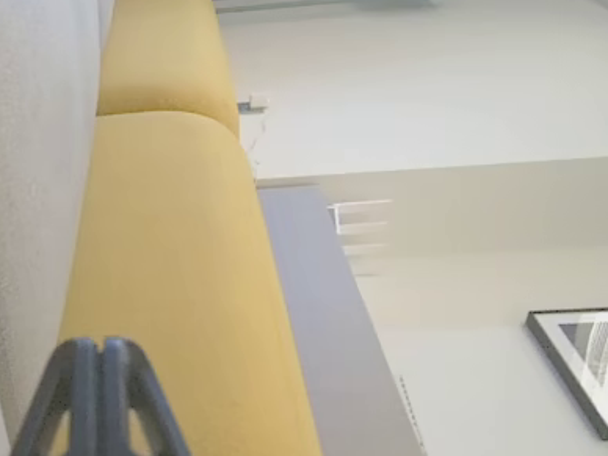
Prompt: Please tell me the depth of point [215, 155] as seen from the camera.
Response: 156.6 centimetres

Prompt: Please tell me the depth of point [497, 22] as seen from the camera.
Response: 339.9 centimetres

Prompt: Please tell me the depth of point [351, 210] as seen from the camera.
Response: 221.1 centimetres

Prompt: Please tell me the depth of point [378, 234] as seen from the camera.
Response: 227.8 centimetres

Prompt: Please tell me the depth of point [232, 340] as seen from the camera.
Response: 103.8 centimetres

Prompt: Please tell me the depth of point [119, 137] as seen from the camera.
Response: 159.3 centimetres

